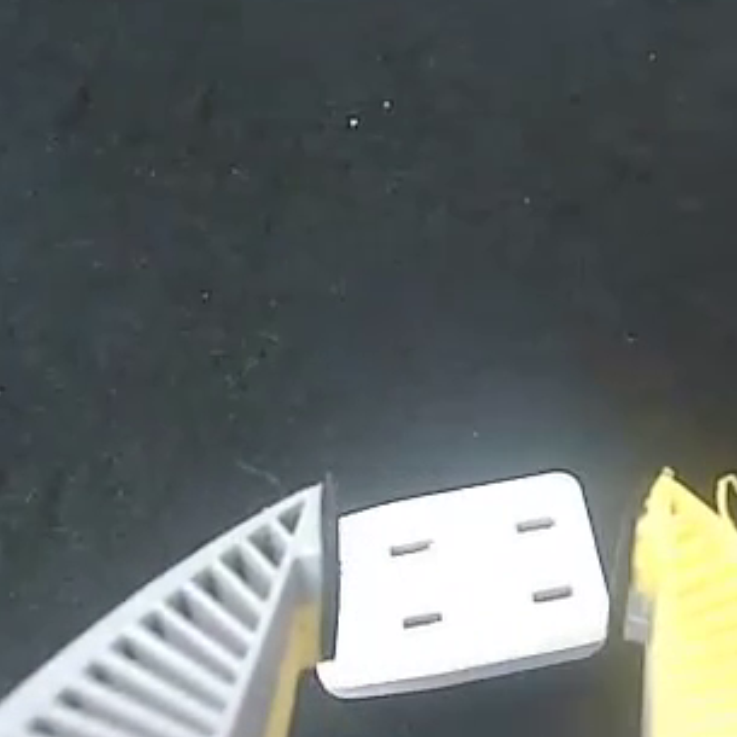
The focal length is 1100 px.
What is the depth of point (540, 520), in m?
0.182
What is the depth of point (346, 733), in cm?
18.3
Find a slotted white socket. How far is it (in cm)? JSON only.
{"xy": [477, 581], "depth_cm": 17.7}
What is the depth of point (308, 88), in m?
0.247
